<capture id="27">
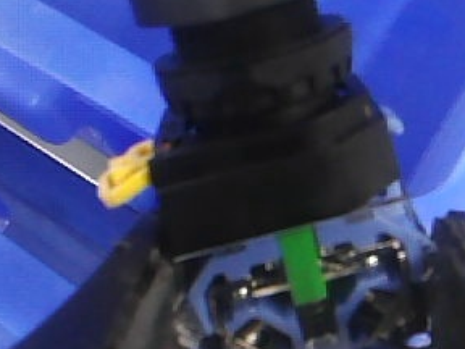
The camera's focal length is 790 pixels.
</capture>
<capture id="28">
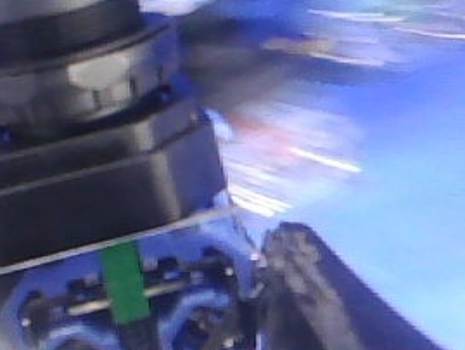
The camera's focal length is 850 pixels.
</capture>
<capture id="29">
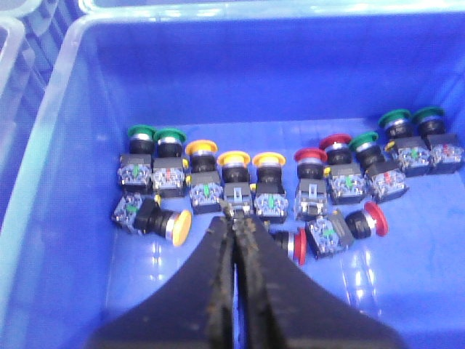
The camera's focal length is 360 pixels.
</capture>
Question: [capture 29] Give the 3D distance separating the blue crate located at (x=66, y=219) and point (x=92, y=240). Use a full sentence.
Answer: The Euclidean distance from the blue crate located at (x=66, y=219) to point (x=92, y=240) measures 5.4 centimetres.

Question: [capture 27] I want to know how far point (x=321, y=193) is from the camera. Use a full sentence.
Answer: The distance from the camera to point (x=321, y=193) is 10.6 centimetres.

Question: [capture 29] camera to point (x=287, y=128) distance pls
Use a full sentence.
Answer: The distance between the camera and point (x=287, y=128) comes out to 45.9 centimetres.

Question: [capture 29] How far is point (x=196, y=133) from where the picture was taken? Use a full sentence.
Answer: Relative to the camera, point (x=196, y=133) sits at a depth of 45.4 centimetres.

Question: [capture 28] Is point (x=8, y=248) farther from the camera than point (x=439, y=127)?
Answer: nope

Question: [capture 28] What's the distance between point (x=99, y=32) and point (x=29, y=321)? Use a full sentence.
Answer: Measured point to point, point (x=99, y=32) and point (x=29, y=321) are 3.9 centimetres apart.

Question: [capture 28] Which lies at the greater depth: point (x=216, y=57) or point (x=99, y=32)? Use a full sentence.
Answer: Measured from the camera, the farther of point (x=216, y=57) and point (x=99, y=32) is point (x=216, y=57).

